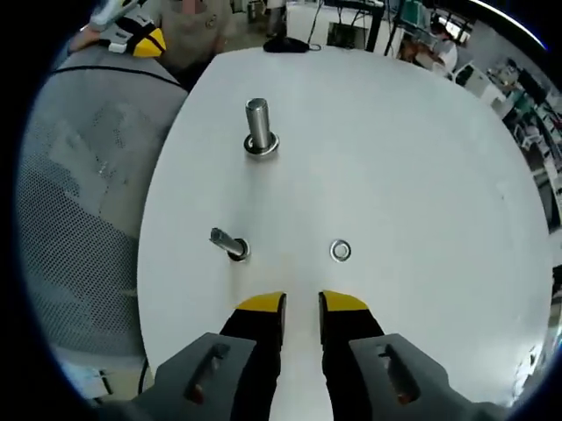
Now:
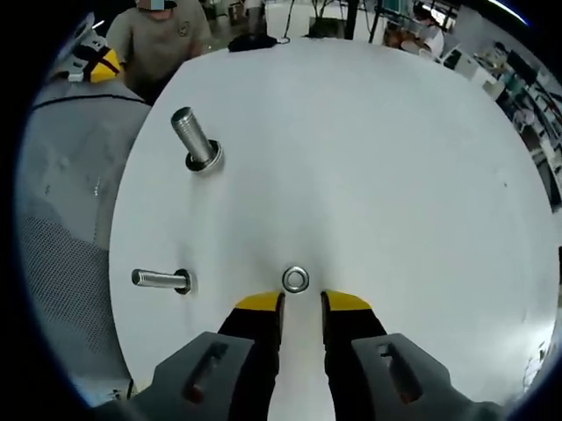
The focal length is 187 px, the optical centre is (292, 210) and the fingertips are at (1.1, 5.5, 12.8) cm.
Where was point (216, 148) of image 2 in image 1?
[273, 138]
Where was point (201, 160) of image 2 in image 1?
[260, 147]
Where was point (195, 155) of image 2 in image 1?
[257, 141]
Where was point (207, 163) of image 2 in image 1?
[265, 150]
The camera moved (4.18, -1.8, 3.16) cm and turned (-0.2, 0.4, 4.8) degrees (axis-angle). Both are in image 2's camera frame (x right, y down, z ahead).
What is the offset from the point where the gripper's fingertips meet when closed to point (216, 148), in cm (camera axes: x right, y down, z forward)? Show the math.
Same point in image 1: (273, 138)
Lens distortion: too large to triangulate
Depth by eye ~ 15.4 cm
Right of the camera ~ -7.0 cm
Down from the camera ~ -5.6 cm
From the fingertips = (right, down, depth) - fingertips = (-7.0, -5.6, 15.4) - (1.1, 5.5, 12.8) = (-8.1, -11.1, 2.6) cm
Is that point where the fingertips would close? no
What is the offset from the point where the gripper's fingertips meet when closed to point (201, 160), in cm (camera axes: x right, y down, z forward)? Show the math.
Same point in image 1: (260, 147)
Lens distortion: too large to triangulate
Depth by eye ~ 14.9 cm
Right of the camera ~ -8.2 cm
Down from the camera ~ -4.4 cm
From the fingertips = (right, down, depth) - fingertips = (-8.2, -4.4, 14.9) - (1.1, 5.5, 12.8) = (-9.3, -9.9, 2.1) cm
Is that point where the fingertips would close? no
